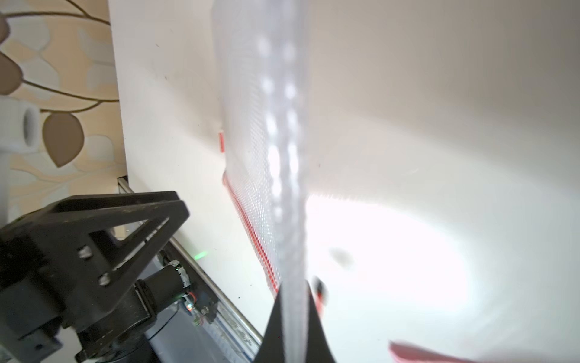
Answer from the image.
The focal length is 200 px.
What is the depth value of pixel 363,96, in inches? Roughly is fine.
Pixel 363,96 sits about 6in away.

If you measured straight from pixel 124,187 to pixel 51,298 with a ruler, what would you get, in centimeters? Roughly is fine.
Looks like 47cm.

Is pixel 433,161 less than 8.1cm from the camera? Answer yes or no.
no

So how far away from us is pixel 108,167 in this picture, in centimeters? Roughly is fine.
I'd say 50cm.

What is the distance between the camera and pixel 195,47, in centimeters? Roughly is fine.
The depth is 22cm.

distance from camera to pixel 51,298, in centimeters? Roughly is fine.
Pixel 51,298 sits about 13cm away.

